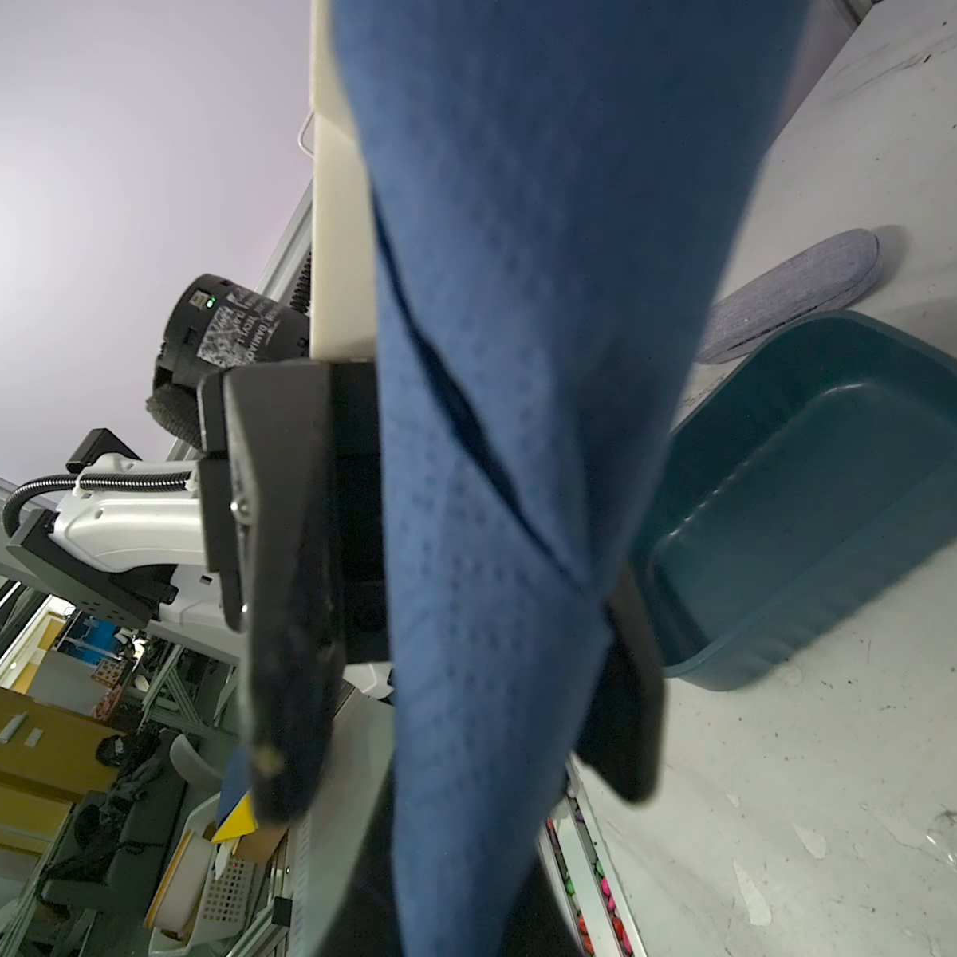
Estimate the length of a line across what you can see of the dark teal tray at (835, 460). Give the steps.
True size ≈ 16.5 cm
Edges: (719, 386), (872, 596)
Apparent size = √((872 - 719)² + (596 - 386)²) = 260 px
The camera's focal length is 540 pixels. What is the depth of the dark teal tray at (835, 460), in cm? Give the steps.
Depth = focal length · true size / apparent size = 540 · 16.5 / 260 = 34.3 cm
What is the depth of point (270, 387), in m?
0.100
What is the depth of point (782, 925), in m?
0.282
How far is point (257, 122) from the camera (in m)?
0.564
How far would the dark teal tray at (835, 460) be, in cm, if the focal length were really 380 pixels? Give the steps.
Depth = focal length · true size / apparent size = 380 · 16.5 / 260 = 24.1 cm
